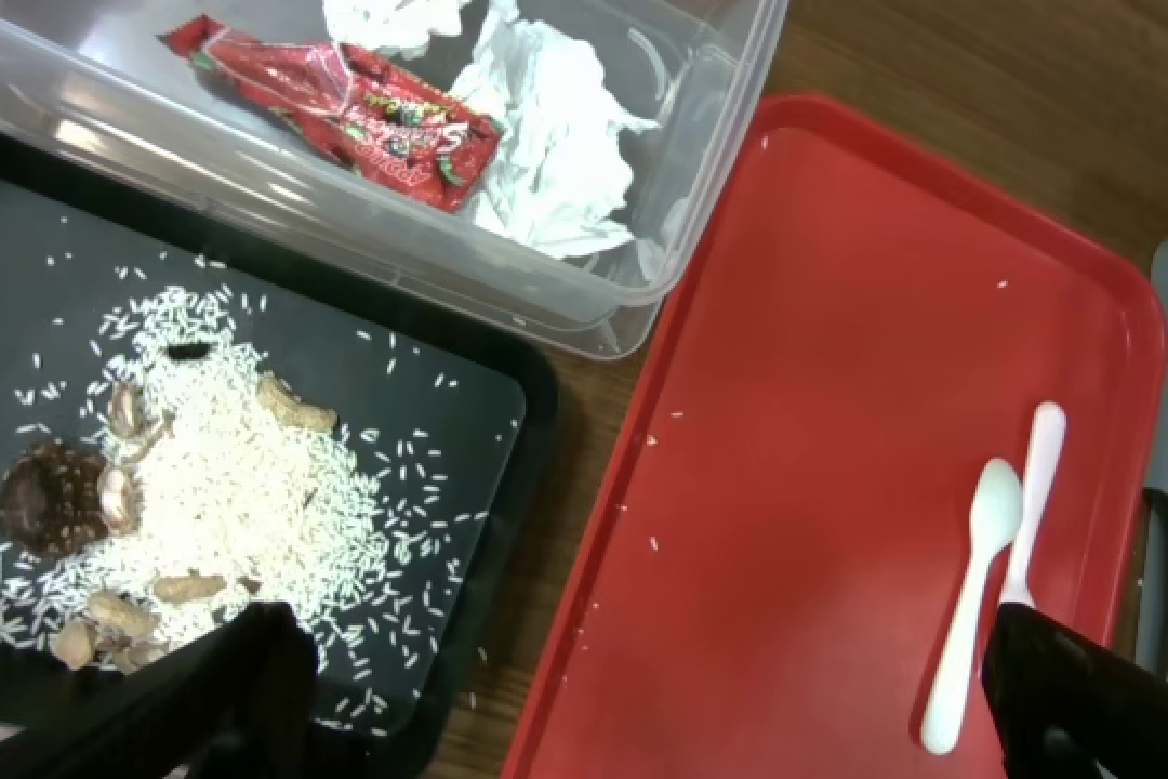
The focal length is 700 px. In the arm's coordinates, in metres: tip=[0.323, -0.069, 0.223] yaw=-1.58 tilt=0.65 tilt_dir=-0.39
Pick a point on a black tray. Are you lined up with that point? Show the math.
Black tray: at (27, 187)
Where the gripper would land, going straight down: (510, 537)
Offset right in the picture ≈ -0.196 m
Offset up in the picture ≈ 0.138 m
Picture right, in the arm's axes = (cos(yaw), sin(yaw)) = (cos(-1.58), sin(-1.58)) = (-0.009, -1.000)
Picture up, in the arm's axes = (-sin(yaw), cos(yaw)) = (1.000, -0.009)
Move = offset right * picture right + offset up * picture up = -0.196 * (-0.009, -1.000) + 0.138 * (1.000, -0.009) = (0.140, 0.195) m
Target = tip + move = (0.323, -0.069) + (0.140, 0.195) = (0.463, 0.126) m
Length of the move = sqrt(0.140^2 + 0.195^2) = 0.240 m
Lined up (within 0.02 m)? 0.240 >= 0.02, so no
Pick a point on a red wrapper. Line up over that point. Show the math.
Red wrapper: at (377, 117)
Where the gripper would land, going straight down: (510, 537)
Offset right in the picture ≈ -0.065 m
Offset up in the picture ≈ 0.178 m
Picture right, in the arm's axes = (cos(yaw), sin(yaw)) = (cos(-1.58), sin(-1.58)) = (-0.009, -1.000)
Picture up, in the arm's axes = (-sin(yaw), cos(yaw)) = (1.000, -0.009)
Move = offset right * picture right + offset up * picture up = -0.065 * (-0.009, -1.000) + 0.178 * (1.000, -0.009) = (0.179, 0.063) m
Target = tip + move = (0.323, -0.069) + (0.179, 0.063) = (0.502, -0.006) m
Length of the move = sqrt(0.179^2 + 0.063^2) = 0.190 m
Lined up before the move (within 0.02 m)? 0.190 >= 0.02, so no
